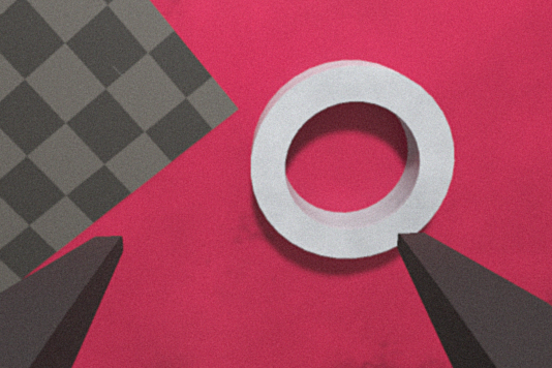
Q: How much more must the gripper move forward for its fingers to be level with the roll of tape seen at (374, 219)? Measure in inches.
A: 4.9 in
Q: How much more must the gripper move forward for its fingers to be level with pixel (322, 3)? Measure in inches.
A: 5.7 in
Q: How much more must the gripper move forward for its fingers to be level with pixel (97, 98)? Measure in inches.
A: 5.6 in
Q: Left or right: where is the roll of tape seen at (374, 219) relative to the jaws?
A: right
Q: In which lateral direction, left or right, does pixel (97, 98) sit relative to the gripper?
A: left
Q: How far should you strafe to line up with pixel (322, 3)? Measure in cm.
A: 3.5 cm to the right
